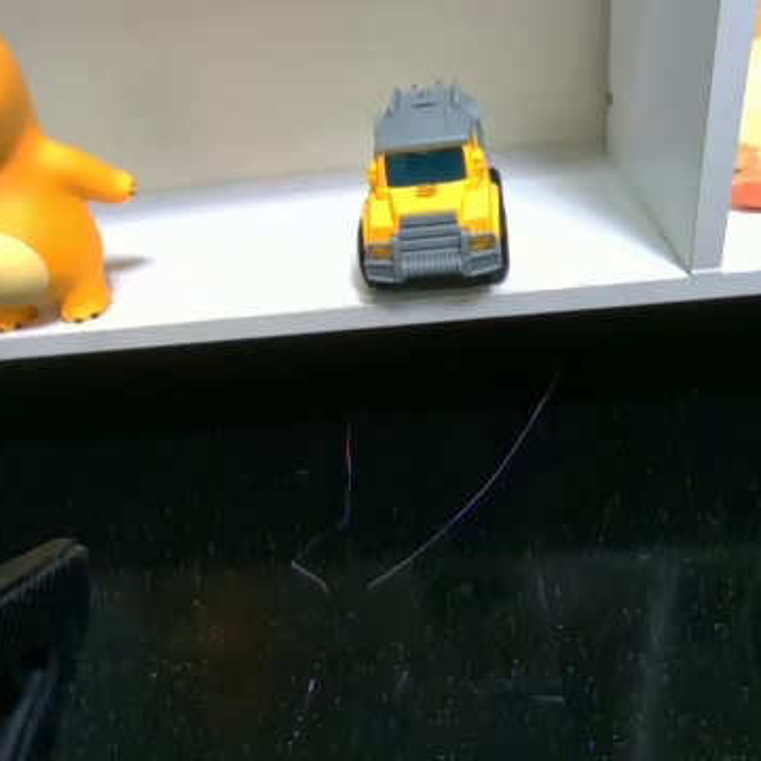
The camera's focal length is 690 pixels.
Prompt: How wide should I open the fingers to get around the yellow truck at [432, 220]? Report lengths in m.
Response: It measures about 0.055 meters.

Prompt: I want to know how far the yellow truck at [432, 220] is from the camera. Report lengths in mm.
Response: 264 millimeters, roughly.

